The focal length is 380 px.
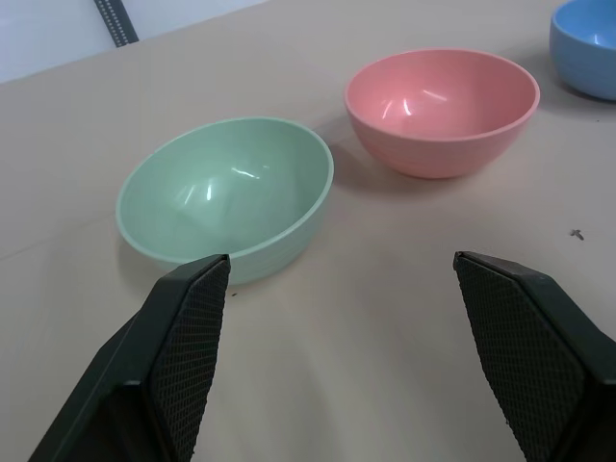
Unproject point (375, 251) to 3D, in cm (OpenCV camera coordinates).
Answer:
(4.4, 1.2, 25.1)

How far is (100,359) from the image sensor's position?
60 millimetres

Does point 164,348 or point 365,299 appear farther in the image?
point 365,299

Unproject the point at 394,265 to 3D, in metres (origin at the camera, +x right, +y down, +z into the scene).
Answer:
(0.054, 0.020, 0.242)

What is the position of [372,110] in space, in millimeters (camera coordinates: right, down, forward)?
(54, -103, 317)

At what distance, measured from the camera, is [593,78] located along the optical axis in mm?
304

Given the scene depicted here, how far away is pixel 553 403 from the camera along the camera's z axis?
0.208ft

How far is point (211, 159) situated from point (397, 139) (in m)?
0.144

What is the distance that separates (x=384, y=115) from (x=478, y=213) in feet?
0.393

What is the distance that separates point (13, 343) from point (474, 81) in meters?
0.390

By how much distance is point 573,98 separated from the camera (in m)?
0.336

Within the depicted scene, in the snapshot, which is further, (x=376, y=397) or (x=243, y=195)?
(x=243, y=195)

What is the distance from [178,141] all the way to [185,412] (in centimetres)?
24.7

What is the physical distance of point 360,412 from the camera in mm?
185

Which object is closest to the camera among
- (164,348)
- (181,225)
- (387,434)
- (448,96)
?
(164,348)

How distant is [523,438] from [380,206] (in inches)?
8.47

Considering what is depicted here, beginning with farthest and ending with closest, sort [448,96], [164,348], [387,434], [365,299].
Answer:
1. [448,96]
2. [365,299]
3. [387,434]
4. [164,348]

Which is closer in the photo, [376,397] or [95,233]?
[376,397]

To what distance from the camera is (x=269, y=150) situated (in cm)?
29.5

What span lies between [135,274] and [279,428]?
0.496 feet

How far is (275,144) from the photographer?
0.291m

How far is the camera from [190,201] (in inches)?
11.46

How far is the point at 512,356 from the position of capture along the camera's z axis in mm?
75
